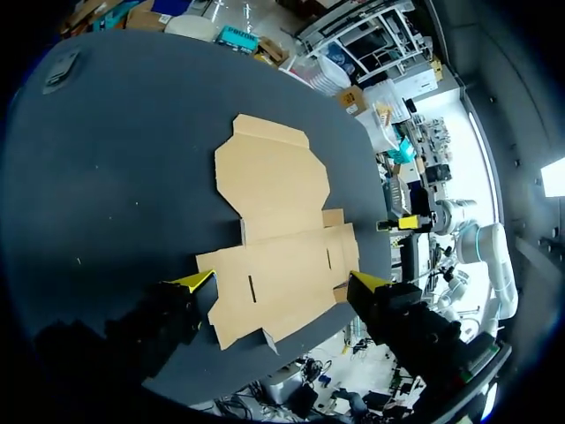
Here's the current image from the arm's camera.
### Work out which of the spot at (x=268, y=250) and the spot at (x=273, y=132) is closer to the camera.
The spot at (x=268, y=250)

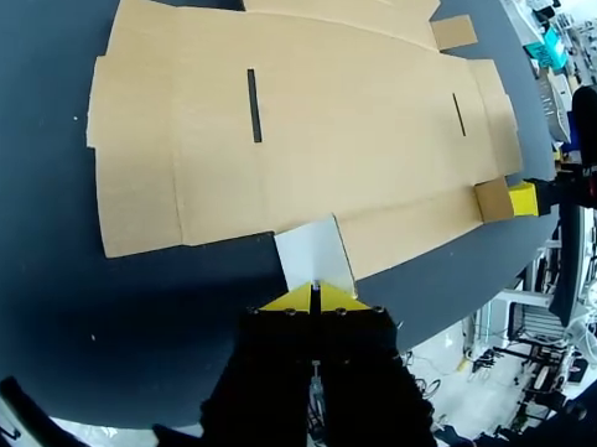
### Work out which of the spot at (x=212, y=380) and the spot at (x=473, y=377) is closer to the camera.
The spot at (x=212, y=380)

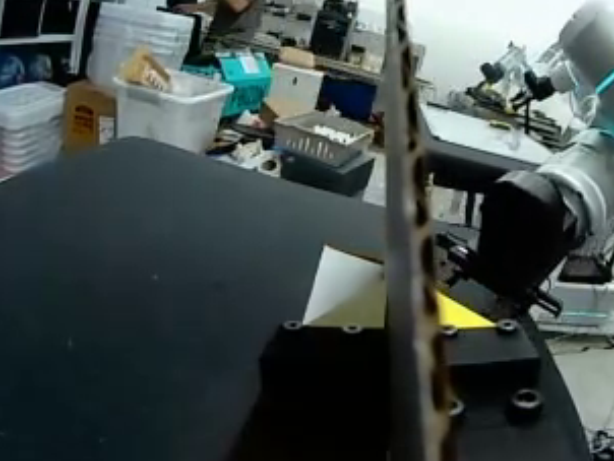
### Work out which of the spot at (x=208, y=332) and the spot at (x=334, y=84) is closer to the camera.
The spot at (x=208, y=332)

